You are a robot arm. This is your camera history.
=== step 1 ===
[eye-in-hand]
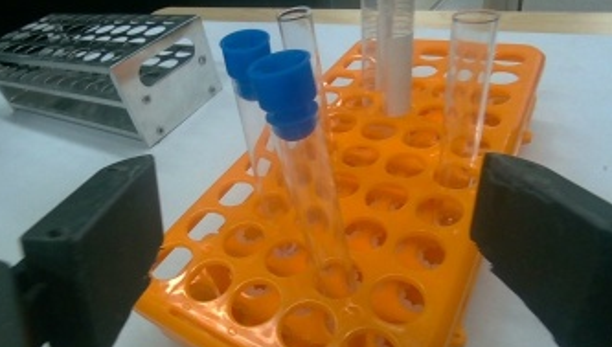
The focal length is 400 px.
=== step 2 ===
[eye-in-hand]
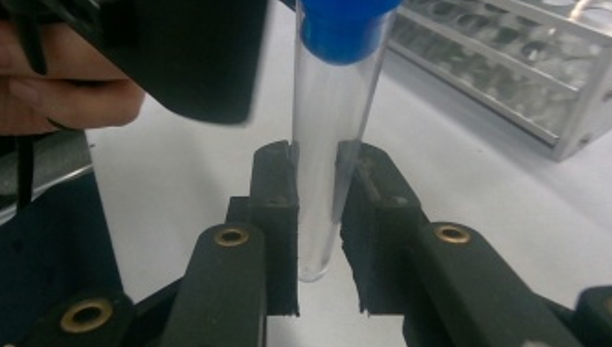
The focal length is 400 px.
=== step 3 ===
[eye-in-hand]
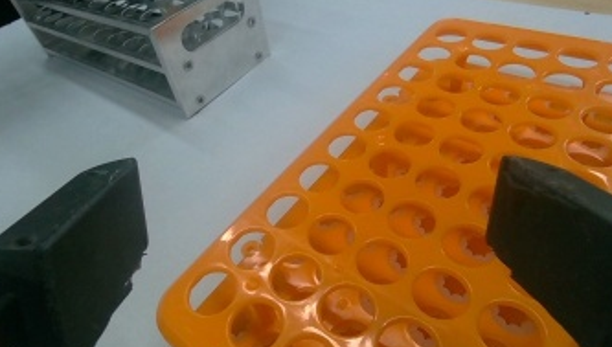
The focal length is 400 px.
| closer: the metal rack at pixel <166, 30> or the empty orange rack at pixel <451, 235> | empty orange rack |
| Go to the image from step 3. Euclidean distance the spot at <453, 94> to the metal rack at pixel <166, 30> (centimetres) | 18.6 |
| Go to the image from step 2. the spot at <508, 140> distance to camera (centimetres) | 23.9 |
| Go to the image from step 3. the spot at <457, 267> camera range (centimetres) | 14.1 |
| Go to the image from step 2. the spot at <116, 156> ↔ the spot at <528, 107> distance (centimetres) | 26.3 |
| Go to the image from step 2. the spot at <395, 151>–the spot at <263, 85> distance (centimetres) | 12.1 |
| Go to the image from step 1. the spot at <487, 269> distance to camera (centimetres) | 19.9 |
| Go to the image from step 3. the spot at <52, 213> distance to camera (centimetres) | 6.9 |
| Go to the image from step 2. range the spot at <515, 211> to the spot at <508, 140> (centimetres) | 5.2 |
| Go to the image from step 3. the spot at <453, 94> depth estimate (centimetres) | 20.4 |
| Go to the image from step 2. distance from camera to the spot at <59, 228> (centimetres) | 27.1 |
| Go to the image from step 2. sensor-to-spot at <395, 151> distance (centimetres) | 24.5 |
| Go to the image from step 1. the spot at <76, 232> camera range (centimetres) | 6.5 |
